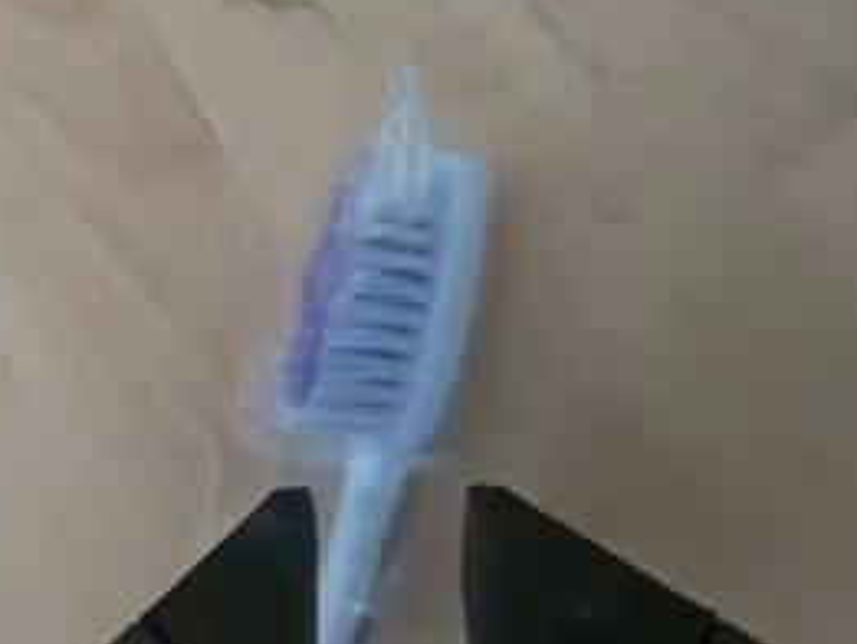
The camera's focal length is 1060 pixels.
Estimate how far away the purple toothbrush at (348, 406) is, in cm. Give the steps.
True size ≈ 1.8 cm
Edges: (280, 385), (437, 434)
Size in pixels = √((437 − 280)² + (434 − 385)²) = 164 px
Distance from the camera = focal length × true size ÷ size in pixels = 1060 × 1.8 ÷ 164 = 11.6 cm
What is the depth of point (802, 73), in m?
0.095
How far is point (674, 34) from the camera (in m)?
0.099
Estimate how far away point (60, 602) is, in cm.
13.9
